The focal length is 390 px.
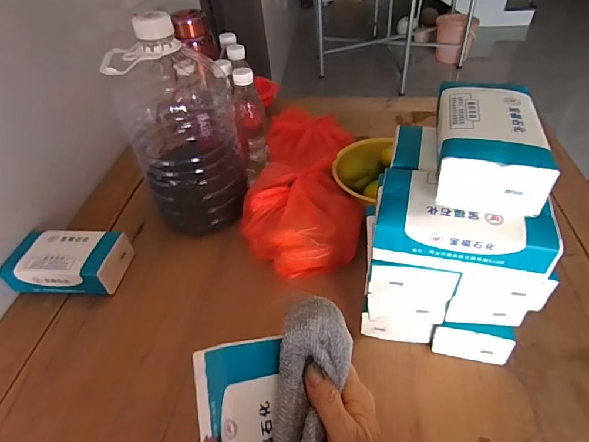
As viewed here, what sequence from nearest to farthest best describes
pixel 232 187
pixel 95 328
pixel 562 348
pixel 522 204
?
pixel 522 204
pixel 562 348
pixel 95 328
pixel 232 187

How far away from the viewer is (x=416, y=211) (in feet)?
1.178

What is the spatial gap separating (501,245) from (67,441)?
0.523 m

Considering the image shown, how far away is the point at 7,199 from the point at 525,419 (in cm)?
81.3

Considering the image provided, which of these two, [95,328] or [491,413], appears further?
[95,328]

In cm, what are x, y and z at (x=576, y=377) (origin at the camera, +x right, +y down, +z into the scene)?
(34.5, 19.1, 46.0)

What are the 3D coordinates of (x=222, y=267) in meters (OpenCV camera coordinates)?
(-0.114, 0.075, 0.636)

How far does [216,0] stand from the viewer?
212.5 cm

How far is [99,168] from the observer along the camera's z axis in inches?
33.11

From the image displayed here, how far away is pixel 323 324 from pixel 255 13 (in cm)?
236.2

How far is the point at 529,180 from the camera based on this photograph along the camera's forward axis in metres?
0.312

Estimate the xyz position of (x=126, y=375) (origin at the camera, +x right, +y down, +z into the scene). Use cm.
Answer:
(-22.0, 20.3, 52.9)

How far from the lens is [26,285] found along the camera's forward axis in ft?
2.014

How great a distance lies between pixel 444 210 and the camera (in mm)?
356

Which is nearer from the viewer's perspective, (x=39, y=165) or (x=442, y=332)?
(x=442, y=332)

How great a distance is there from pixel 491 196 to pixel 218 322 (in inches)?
15.98

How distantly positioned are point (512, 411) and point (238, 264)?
1.384ft

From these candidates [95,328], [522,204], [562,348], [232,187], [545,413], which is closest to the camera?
[522,204]

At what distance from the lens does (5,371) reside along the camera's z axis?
54.2 cm

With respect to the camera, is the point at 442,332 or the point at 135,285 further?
the point at 135,285

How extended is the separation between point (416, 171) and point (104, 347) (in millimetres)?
481

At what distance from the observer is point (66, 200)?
0.765m

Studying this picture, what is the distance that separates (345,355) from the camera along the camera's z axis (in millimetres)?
323
